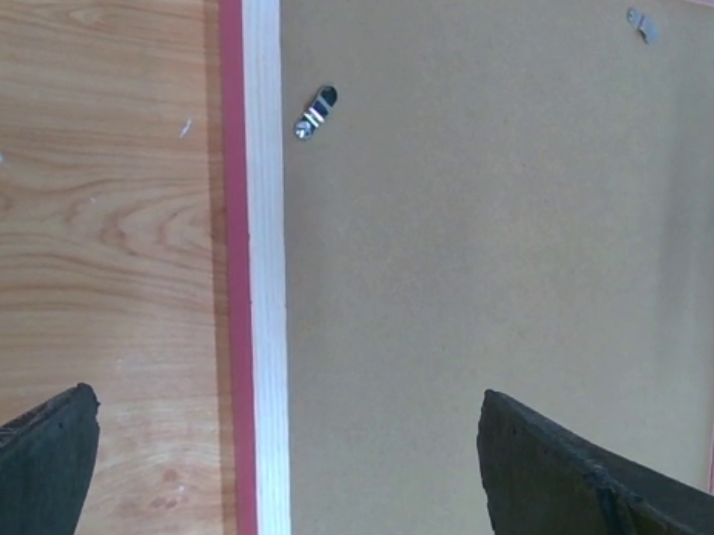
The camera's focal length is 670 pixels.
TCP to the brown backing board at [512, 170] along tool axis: 17.3 cm
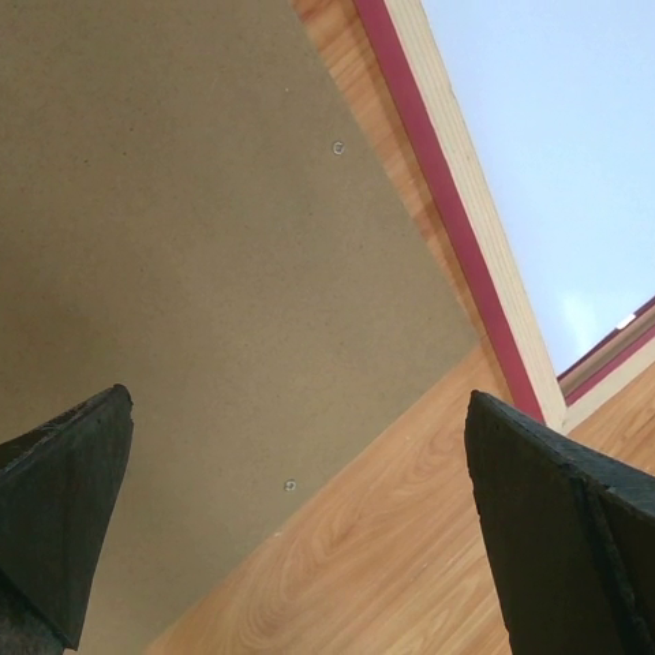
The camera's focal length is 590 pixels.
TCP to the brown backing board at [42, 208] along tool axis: 7.7 cm
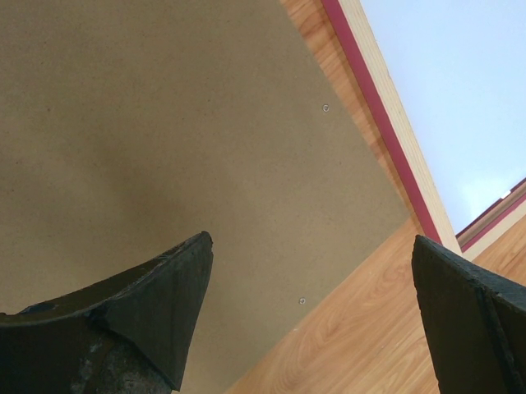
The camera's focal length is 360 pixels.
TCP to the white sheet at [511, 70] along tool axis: 20.5 cm
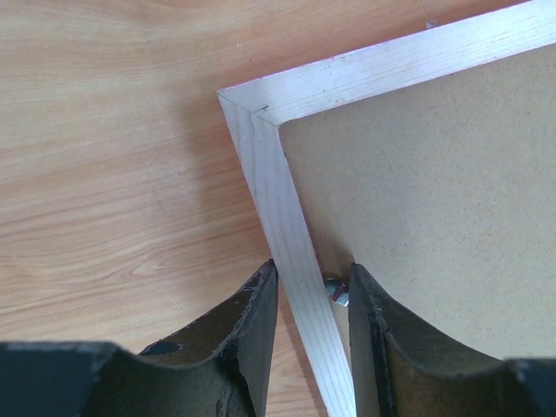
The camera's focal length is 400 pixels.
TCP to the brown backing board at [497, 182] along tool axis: 3.0 cm
